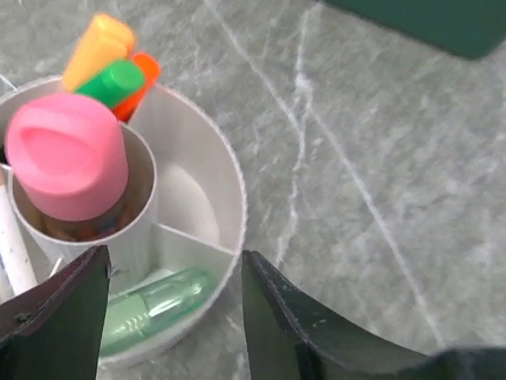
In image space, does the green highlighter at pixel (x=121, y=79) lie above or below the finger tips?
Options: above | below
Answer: above
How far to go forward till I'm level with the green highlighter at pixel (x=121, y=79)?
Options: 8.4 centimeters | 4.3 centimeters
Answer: 8.4 centimeters
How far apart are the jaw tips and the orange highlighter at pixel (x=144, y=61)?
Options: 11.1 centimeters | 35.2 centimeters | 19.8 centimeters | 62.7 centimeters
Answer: 11.1 centimeters
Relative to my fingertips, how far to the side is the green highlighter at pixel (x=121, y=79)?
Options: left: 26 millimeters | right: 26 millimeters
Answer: left: 26 millimeters
